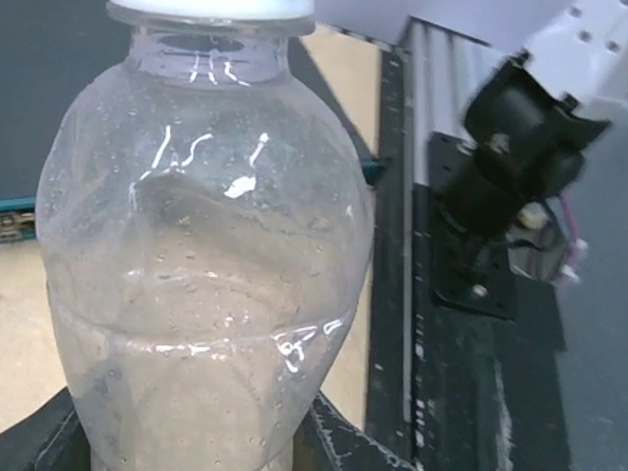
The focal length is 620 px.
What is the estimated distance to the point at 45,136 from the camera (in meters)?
0.420

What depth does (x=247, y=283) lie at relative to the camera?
9.0 cm

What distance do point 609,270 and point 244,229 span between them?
57.1 cm

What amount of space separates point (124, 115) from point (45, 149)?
362 mm

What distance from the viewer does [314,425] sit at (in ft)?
0.338

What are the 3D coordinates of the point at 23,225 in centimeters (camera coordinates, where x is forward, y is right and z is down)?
(39.5, -19.4, -0.7)

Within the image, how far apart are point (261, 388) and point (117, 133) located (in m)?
0.043

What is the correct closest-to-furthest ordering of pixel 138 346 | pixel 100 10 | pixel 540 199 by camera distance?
pixel 138 346
pixel 540 199
pixel 100 10

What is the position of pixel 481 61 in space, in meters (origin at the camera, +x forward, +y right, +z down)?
(0.750, 0.186, -0.196)

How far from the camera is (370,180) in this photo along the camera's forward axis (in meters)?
0.536

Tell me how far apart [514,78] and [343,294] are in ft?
1.296

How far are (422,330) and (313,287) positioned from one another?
397 millimetres

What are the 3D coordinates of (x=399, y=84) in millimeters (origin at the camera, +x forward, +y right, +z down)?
(685, 87, -158)

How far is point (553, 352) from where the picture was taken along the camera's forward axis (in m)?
0.505

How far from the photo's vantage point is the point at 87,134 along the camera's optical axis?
0.301ft

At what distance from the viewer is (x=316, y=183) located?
0.313 ft

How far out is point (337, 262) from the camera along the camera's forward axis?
98mm

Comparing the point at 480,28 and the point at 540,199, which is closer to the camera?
the point at 540,199

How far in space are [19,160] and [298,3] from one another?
0.363m

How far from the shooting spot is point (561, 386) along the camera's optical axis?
485 mm

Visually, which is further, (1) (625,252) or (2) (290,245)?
(1) (625,252)

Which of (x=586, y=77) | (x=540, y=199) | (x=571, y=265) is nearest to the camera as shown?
(x=586, y=77)

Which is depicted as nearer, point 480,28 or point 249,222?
point 249,222
